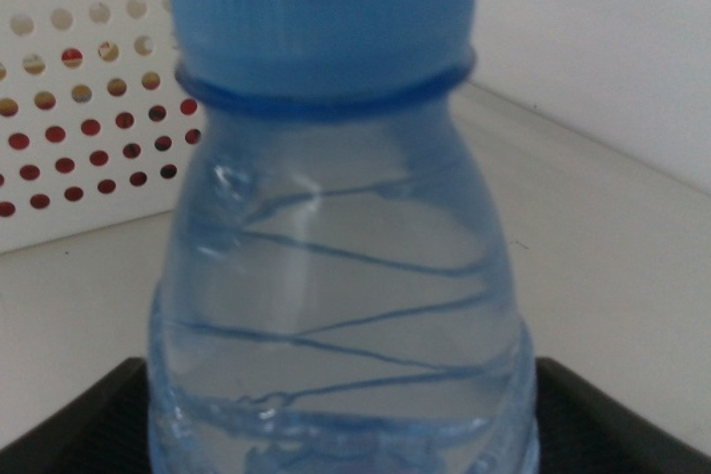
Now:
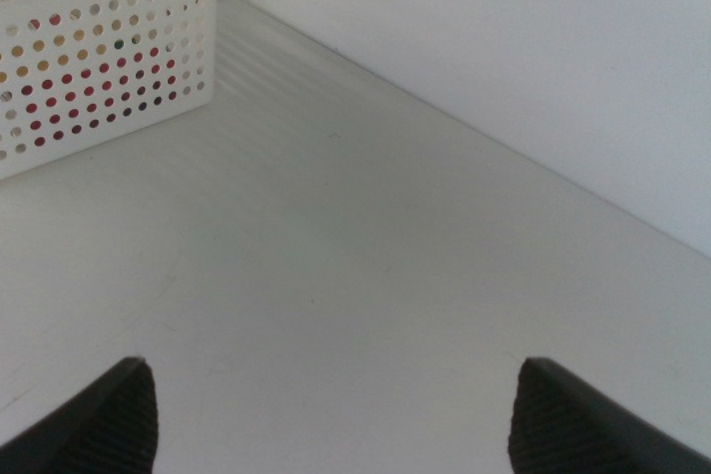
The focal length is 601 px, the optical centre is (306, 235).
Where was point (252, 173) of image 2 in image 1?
[326, 313]
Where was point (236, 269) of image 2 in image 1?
out of view
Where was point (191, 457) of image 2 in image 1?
out of view
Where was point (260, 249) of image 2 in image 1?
out of view
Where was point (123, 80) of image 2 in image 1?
[121, 126]
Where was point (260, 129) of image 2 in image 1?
[368, 230]
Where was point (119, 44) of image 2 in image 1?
[107, 58]
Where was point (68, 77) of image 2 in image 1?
[11, 111]
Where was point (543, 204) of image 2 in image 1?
out of view
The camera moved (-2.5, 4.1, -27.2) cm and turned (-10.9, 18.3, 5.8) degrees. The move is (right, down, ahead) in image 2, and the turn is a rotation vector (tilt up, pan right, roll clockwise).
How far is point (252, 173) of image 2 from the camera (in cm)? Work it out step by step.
In image 1: (326, 313)
Lens distortion: small
With the camera's turn undone = (326, 313) rotated by (10.9, -18.3, -5.8) degrees = (132, 206)
Parallax in x = 132 - 252 = -120 px
Pixels from centre = 132 - 306 = -174 px
Depth = (focal length * move right - pixels from centre * move ahead) / parallax = (601 * (-2.5) - (-174) * (-27.2)) / (-120) = (-1502.5 - 4732.8) / (-120) = -6235.3 / (-120) = 52.0 cm
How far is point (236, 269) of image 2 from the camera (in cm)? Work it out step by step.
In image 1: out of view, so can't triangulate
Depth: about 44.1 cm
